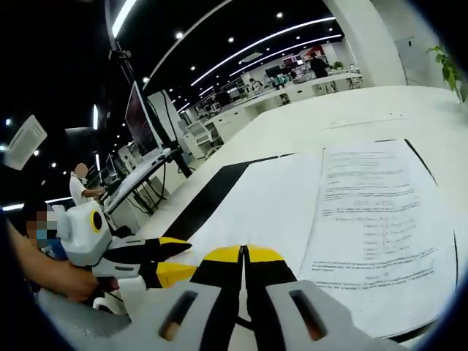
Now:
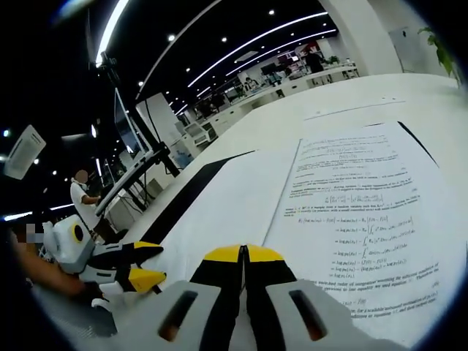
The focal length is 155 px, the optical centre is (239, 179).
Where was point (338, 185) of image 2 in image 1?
[361, 192]
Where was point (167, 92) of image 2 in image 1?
[171, 90]
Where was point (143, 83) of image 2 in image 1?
[148, 80]
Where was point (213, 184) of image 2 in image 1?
[240, 186]
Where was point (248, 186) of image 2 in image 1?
[281, 189]
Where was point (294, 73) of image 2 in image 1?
[298, 77]
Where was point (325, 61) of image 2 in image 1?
[328, 66]
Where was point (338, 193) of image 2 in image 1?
[362, 198]
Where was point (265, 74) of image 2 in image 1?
[268, 77]
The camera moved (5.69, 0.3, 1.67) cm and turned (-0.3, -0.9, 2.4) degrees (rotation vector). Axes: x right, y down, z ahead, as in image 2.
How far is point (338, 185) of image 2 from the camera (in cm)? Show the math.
Same point in image 1: (361, 192)
Lens distortion: too large to triangulate
Depth by eye ~ 12.7 cm
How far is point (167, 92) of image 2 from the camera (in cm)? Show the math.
Same point in image 1: (171, 90)
Lens distortion: too large to triangulate
Depth by eye ~ 454.3 cm
